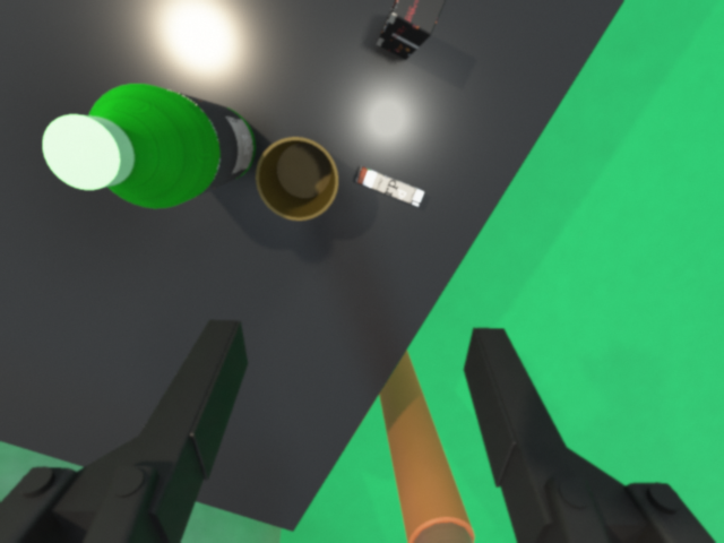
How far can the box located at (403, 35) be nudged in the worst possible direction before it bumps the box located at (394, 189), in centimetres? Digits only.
10.0
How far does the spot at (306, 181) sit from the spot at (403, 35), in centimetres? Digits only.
15.0
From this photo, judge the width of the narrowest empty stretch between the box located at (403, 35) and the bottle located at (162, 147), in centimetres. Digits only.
13.5
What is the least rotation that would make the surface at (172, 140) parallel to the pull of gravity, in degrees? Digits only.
26
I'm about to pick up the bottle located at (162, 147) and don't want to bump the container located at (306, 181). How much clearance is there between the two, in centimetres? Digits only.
1.7
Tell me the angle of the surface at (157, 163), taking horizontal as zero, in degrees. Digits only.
64
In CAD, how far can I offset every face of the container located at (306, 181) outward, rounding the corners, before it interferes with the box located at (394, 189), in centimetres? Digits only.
2.1
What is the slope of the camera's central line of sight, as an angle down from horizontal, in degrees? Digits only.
71
